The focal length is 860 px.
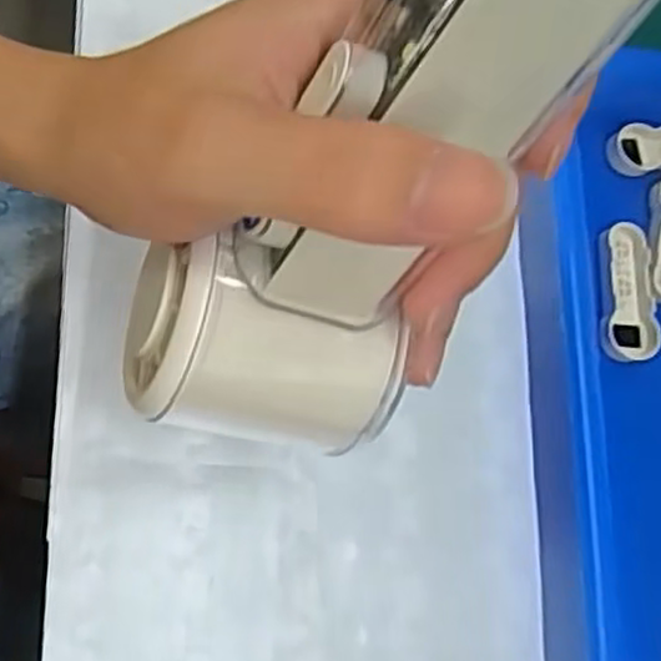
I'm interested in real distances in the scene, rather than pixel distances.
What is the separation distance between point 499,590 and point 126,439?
13.9 cm

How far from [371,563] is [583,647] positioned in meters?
0.090

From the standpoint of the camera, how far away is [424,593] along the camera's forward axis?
0.320 meters

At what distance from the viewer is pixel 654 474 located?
36.0 cm

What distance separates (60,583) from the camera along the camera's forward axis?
28.6 cm

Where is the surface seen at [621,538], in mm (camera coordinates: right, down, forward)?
(103, 74, 359)

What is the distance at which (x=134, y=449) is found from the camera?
299mm

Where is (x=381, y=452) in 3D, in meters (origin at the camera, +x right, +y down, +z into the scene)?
(0.015, 0.041, 0.321)

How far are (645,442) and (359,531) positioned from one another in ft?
0.386

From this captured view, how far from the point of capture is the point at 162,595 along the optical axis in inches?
11.56

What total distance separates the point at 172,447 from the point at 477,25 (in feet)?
0.652

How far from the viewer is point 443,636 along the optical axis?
319 millimetres

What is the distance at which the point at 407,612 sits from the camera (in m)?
0.317

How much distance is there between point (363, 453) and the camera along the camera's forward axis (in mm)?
319

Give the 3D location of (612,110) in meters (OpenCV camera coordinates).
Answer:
(0.107, -0.088, 0.355)

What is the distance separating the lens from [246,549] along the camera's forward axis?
0.303 m
